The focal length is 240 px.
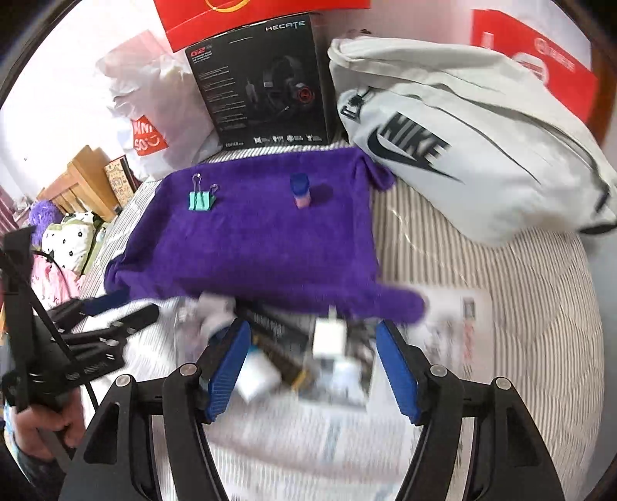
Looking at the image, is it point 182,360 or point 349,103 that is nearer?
point 182,360

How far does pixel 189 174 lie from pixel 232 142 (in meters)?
0.11

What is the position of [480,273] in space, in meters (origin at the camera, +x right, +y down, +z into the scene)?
(0.183, 0.012, 0.213)

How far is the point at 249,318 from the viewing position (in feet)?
0.71

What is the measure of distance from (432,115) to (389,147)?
0.07 meters

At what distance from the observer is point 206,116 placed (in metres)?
0.35

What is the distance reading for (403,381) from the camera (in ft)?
0.25

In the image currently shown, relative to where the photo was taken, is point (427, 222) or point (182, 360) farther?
point (427, 222)

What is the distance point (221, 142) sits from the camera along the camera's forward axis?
39.4 centimetres

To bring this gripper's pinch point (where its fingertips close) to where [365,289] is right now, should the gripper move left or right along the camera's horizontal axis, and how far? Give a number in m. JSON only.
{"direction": "right", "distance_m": 0.040}

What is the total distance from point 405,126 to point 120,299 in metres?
0.37

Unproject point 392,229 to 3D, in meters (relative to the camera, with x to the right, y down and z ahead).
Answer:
(0.091, -0.038, 0.261)

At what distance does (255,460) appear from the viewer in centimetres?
14.7

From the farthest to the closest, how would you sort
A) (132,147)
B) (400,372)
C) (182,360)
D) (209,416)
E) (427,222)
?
(132,147), (427,222), (182,360), (400,372), (209,416)

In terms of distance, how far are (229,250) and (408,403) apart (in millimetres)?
252

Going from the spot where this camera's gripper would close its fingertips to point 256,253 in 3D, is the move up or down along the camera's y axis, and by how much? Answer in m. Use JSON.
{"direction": "up", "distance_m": 0.046}

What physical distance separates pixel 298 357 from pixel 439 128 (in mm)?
265

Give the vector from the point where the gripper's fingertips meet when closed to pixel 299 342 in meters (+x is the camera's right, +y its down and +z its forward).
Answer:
(-0.013, 0.033, 0.070)

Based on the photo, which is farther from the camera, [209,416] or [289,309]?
[289,309]

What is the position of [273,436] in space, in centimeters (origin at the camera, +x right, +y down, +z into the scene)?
(-3.4, 15.0, 16.2)

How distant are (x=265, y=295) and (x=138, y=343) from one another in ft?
0.63

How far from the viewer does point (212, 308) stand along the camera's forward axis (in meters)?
0.21

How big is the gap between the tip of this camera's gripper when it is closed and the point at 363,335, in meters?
0.09

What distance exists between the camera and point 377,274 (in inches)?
7.53

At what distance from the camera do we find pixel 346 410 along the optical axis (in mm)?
170

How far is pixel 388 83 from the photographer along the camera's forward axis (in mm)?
229

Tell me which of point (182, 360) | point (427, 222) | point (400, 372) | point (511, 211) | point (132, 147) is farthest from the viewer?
point (132, 147)
